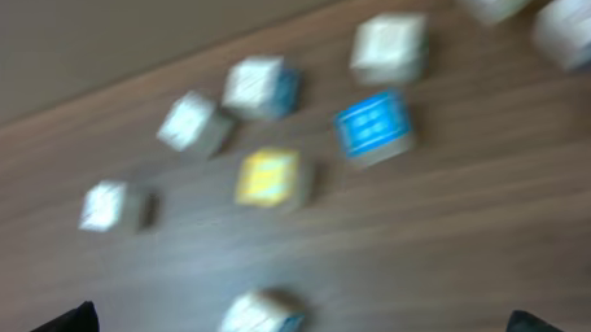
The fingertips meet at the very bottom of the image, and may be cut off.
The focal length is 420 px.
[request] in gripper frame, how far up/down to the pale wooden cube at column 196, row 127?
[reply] down by 0.022 m
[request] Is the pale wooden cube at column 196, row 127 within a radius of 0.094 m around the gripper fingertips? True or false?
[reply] false
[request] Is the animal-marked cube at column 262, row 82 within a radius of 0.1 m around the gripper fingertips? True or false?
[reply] false
